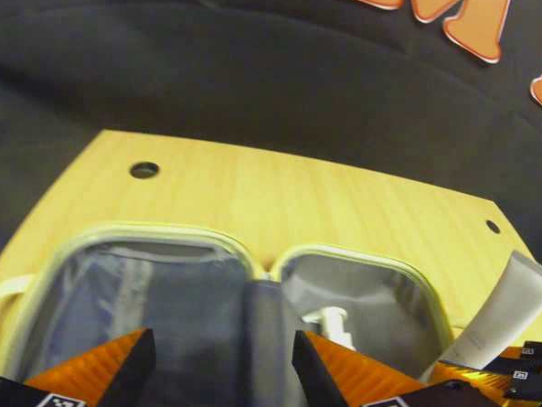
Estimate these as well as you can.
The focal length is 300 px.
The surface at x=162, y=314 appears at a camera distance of 27.4 centimeters.
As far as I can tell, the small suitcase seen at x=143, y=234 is 31.2 centimeters from the camera.
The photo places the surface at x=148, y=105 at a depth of 52.1 centimeters.
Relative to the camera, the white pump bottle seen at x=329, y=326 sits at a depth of 31.6 centimeters.
